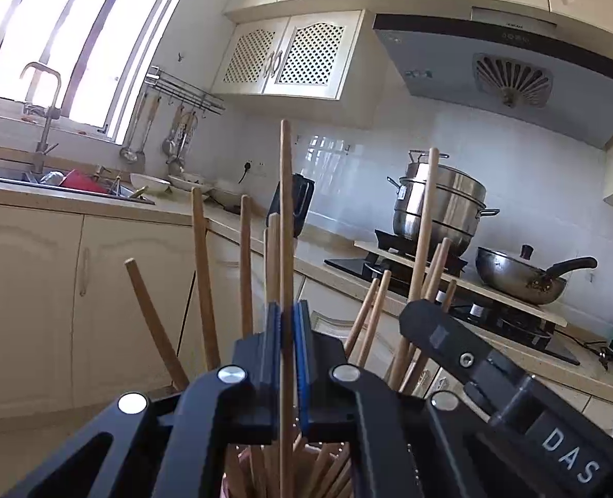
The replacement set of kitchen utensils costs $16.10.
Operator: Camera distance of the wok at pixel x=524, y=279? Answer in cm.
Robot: 67.1
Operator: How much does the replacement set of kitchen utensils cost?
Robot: The replacement set costs $16.10.
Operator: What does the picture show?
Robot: It shows a black gripper at a bunch of wooden chopsticks in a kitchen with pale cabinets and a stove.
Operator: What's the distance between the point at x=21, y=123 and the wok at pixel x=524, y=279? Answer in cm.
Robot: 166.3
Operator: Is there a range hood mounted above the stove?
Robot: Yes, a range hood is mounted above the stove.
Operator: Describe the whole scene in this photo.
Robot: A black gripper is in the foreground, with several thin wooden sticks standing upright in a holder around its fingers. Behind it is a kitchen with cream cabinets, a sink by a window on the left, and a stove with metal cookware on the right. Utensils hang from a rail on the wall.
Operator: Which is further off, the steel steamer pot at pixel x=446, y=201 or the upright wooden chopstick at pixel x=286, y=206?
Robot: steel steamer pot
